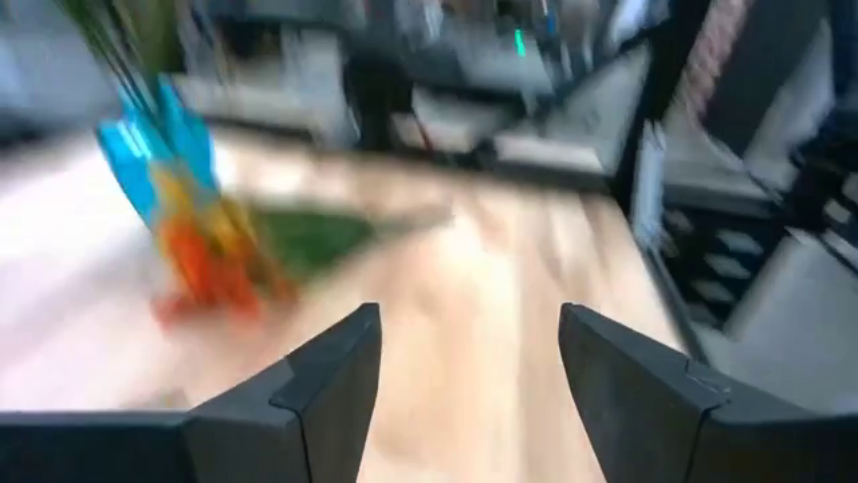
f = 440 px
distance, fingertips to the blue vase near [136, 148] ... 39.0 cm
